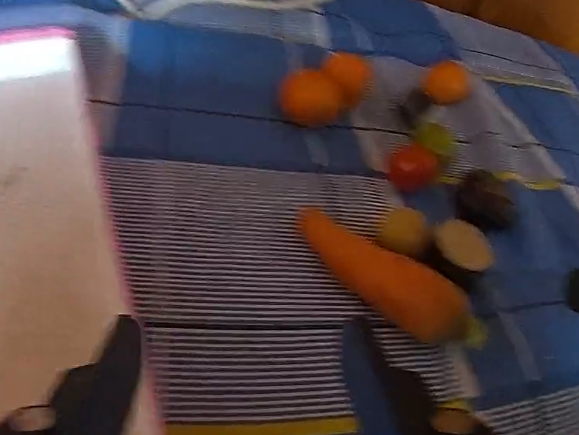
**Which side should I shove the carrot from, left or right, so it slides out of the frame across the more distant side edge?**
right

**To get the carrot out of the picture by the longest sideways route, do I slide it left or right?**
left

